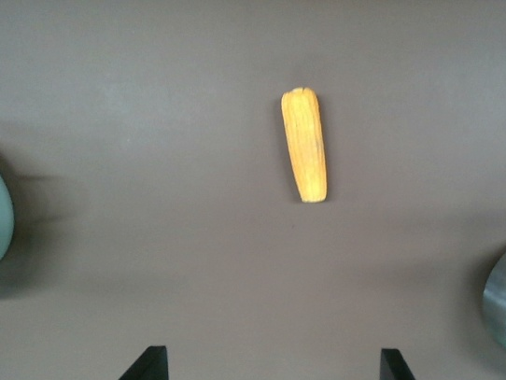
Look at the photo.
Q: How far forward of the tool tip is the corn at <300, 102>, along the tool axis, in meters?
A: It's 0.333 m.
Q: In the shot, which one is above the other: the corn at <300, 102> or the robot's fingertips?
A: In the shot, the corn at <300, 102> is above the robot's fingertips.
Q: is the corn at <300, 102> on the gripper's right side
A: Yes.
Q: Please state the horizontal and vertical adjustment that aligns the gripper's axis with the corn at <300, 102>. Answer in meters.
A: It's 0.013 m right and 0.184 m up in the gripper's frame.
